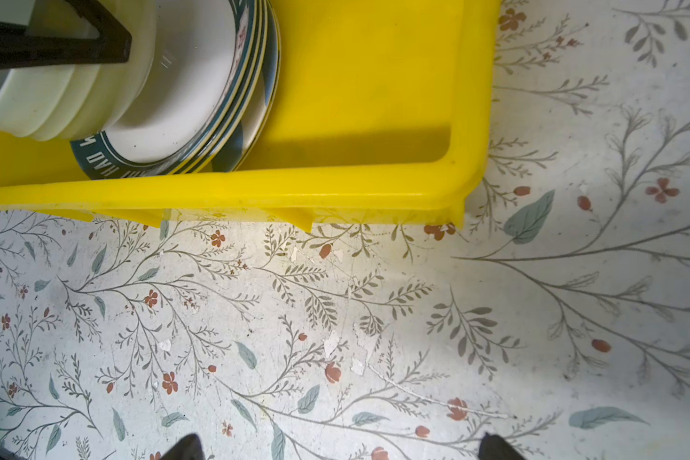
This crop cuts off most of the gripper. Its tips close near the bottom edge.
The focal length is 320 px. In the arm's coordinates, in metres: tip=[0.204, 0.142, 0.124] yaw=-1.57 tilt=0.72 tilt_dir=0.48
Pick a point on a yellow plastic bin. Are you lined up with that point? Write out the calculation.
Yellow plastic bin: pixel (395, 61)
Going straight down, the gripper lands at: (408, 386)
Offset right in the picture ≈ 0.002 m
Offset up in the picture ≈ 0.202 m
Picture right, in the arm's axes = (cos(yaw), sin(yaw)) = (cos(-1.57), sin(-1.57)) = (0.001, -1.000)
Picture up, in the arm's axes = (-sin(yaw), cos(yaw)) = (1.000, 0.001)
Move = offset right · picture right + offset up · picture up = 0.002 · (0.001, -1.000) + 0.202 · (1.000, 0.001) = (0.202, -0.002) m
Goal = tip + move = (0.204, 0.142) + (0.202, -0.002) = (0.406, 0.140) m
Length of the move = √(0.202² + (-0.002)²) = 0.202 m
Lined up (within 0.02 m)? 0.202 ≥ 0.02, so no
